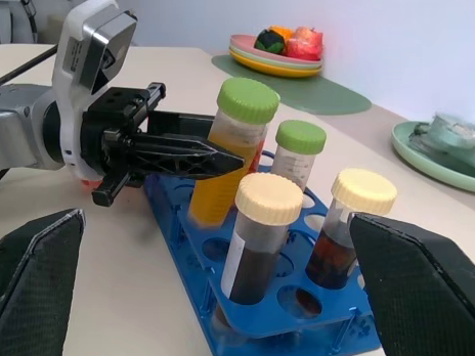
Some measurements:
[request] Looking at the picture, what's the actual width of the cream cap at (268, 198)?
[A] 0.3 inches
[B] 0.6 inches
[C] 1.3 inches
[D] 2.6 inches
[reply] [C] 1.3 inches
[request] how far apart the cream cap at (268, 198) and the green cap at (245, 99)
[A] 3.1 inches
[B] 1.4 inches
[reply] [A] 3.1 inches
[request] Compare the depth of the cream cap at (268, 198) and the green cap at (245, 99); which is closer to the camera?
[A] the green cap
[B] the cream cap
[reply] [B] the cream cap
